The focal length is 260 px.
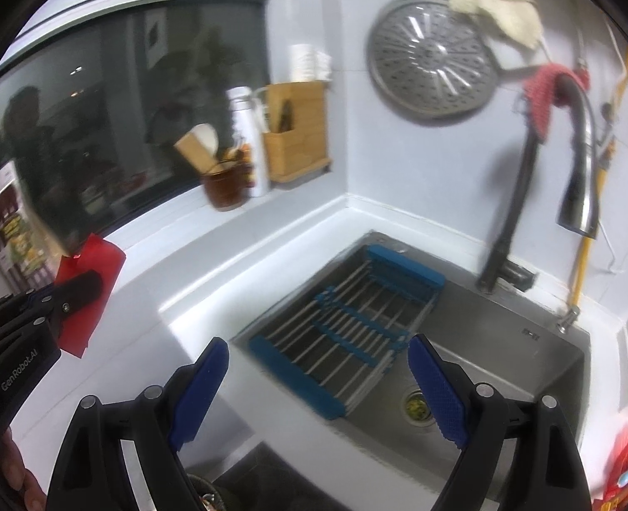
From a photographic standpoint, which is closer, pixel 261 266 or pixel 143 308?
pixel 143 308

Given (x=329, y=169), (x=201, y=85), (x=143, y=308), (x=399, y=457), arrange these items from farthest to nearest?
(x=329, y=169)
(x=201, y=85)
(x=143, y=308)
(x=399, y=457)

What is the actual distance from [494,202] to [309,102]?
1.579 feet

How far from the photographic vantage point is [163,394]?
70 mm

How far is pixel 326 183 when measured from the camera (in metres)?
0.684

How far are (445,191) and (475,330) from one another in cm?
33.9

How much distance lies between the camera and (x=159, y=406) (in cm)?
6.5

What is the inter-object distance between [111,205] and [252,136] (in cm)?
35.0

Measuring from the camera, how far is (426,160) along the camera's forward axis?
1.790 ft

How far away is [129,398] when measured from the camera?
41.0cm

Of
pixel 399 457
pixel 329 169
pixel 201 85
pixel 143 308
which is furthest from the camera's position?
pixel 329 169

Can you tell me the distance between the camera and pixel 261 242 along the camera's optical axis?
0.584 meters

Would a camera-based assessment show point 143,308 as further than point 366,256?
No

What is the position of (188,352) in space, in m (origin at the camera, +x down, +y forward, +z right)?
(0.169, 0.393, -0.225)

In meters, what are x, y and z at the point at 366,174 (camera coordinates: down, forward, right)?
(-0.230, 0.690, 0.146)

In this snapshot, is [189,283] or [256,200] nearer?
[189,283]

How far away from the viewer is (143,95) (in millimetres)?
376

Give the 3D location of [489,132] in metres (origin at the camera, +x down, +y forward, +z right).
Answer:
(-0.266, 0.402, 0.367)

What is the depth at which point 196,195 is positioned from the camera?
554 mm

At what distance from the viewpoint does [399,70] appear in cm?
44.2

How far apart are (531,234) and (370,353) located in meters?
0.459

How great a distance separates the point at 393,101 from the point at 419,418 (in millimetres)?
738

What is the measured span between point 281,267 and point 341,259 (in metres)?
0.135
